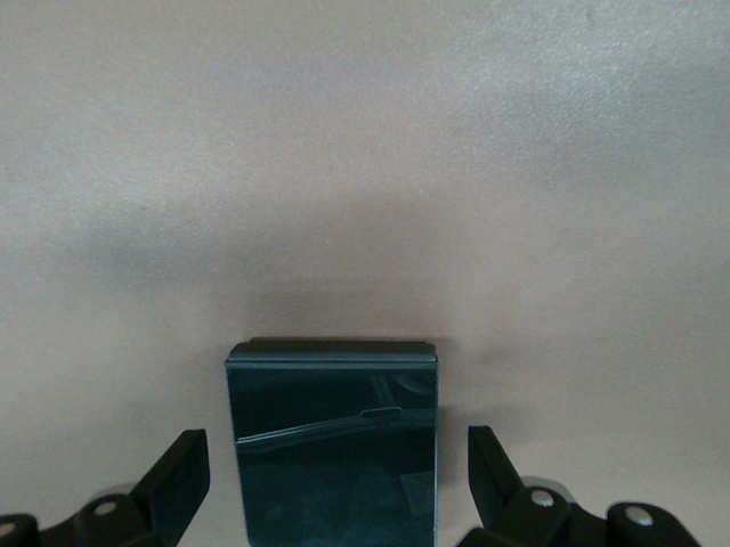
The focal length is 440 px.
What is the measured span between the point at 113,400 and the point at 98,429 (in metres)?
0.01

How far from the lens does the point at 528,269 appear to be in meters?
0.14

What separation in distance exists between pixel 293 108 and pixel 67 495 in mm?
183

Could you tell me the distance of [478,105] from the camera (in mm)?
134

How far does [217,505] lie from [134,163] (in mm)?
137

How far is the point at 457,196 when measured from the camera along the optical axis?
0.14m

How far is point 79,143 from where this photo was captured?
14.8cm

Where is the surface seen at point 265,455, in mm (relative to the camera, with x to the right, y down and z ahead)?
(-35, 62, 152)

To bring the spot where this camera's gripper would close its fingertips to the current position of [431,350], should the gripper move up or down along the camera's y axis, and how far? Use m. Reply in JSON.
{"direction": "up", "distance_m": 0.035}

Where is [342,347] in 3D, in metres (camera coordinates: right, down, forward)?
(-0.009, 0.025, 0.152)

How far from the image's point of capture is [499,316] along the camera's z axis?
0.492 ft

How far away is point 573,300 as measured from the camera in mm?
146

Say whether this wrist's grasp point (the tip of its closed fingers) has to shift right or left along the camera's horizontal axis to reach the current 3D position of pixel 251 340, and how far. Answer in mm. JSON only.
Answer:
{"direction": "left", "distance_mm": 31}

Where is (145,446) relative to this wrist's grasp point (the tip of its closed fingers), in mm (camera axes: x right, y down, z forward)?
(-78, 9, 11)

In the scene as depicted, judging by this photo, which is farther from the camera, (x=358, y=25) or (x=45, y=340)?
(x=45, y=340)

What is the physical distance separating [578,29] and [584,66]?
0.01 meters

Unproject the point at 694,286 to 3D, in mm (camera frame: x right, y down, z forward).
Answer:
(106, 4, 142)

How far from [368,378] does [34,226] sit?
0.429 feet

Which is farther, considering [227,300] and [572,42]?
[227,300]

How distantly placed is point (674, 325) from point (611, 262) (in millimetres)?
31

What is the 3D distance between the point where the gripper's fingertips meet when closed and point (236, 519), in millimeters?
61

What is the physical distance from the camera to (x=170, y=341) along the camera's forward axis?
0.535 feet

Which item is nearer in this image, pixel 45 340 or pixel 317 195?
pixel 317 195

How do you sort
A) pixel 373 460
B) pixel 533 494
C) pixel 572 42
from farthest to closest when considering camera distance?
pixel 373 460, pixel 572 42, pixel 533 494

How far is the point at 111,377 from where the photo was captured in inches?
6.64

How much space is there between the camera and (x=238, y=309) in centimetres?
15.8

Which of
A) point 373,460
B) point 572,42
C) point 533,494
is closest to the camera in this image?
point 533,494
